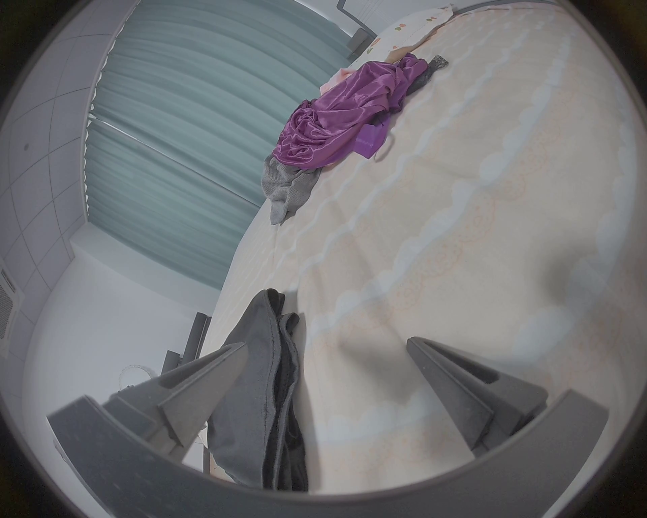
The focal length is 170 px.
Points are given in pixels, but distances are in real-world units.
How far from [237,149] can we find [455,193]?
170.1cm

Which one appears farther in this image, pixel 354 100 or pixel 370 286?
pixel 354 100

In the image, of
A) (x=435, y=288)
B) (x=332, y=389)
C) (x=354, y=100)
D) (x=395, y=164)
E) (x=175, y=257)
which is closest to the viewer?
(x=435, y=288)

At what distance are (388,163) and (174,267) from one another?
2.958 m

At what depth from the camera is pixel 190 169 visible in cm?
129.2

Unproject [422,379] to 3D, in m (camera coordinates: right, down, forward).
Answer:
(0.045, 0.054, 0.062)

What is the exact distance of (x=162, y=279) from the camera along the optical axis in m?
1.913

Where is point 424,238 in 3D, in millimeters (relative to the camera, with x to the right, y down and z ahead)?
(60, -12, 95)

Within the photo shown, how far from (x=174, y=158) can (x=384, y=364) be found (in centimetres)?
205.8

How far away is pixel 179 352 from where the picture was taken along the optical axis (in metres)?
1.690

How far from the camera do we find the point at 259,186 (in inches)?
60.20

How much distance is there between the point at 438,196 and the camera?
3.77 inches

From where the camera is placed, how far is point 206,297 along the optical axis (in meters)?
2.269

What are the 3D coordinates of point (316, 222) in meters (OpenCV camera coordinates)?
(-0.009, -0.051, 0.235)

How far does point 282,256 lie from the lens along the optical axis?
288 millimetres

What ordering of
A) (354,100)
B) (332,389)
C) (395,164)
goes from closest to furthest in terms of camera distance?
1. (332,389)
2. (395,164)
3. (354,100)

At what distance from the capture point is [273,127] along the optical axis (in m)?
1.188

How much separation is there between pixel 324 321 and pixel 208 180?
1.863 m

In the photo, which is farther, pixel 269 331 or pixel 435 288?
pixel 269 331

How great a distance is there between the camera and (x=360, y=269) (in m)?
0.129

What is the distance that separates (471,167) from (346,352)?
0.143m

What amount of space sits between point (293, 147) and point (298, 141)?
0.016m

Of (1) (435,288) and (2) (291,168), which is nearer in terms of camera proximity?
(1) (435,288)
